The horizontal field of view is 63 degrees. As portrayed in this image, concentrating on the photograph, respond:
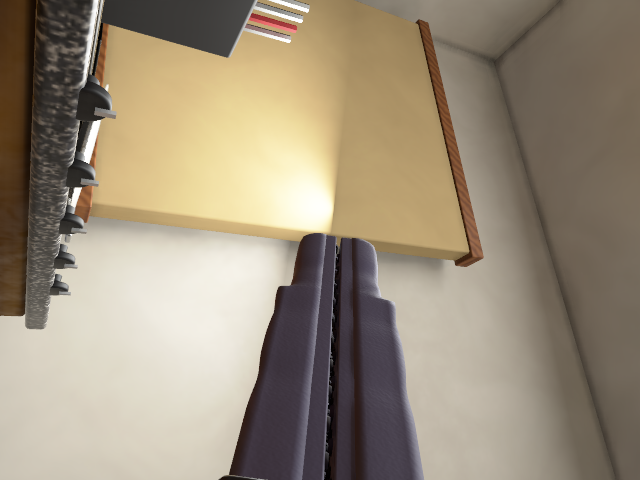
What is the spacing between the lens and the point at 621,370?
2.098 m

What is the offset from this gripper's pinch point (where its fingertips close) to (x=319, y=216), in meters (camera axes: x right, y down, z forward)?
(-0.007, -0.082, 1.504)

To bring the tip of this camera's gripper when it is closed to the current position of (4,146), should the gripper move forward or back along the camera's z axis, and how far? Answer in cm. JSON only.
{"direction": "forward", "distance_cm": 36.6}

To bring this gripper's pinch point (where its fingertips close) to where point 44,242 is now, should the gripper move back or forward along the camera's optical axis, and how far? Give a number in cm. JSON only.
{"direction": "forward", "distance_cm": 53.2}

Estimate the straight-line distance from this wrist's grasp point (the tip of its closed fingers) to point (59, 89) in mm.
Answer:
376

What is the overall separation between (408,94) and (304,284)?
2140 mm

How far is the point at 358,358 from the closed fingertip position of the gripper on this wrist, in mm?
65

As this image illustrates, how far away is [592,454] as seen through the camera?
2.065 meters

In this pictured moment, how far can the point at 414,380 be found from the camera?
1.809m

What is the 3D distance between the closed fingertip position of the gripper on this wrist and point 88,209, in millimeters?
1315

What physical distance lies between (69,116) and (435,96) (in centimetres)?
195.8

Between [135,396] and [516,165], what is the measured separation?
6.875 ft

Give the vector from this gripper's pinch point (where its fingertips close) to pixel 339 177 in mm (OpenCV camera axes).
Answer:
(62, -221, 1613)

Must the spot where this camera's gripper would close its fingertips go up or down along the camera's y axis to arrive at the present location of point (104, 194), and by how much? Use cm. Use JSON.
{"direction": "up", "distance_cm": 12.6}

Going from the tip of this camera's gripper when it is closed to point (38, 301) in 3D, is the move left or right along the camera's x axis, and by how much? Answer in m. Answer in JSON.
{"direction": "left", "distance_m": 0.497}

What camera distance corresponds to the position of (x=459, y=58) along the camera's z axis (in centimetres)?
278.0

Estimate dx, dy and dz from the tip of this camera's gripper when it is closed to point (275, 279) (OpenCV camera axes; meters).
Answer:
(-0.152, 0.124, 1.544)

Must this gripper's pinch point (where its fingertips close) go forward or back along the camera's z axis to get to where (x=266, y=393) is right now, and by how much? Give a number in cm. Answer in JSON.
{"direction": "back", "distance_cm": 7.6}

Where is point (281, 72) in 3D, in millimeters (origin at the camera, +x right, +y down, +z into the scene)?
(-137, -598, 1854)

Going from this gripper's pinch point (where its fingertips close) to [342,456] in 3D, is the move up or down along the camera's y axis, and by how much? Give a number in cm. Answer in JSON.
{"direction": "down", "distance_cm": 2.8}
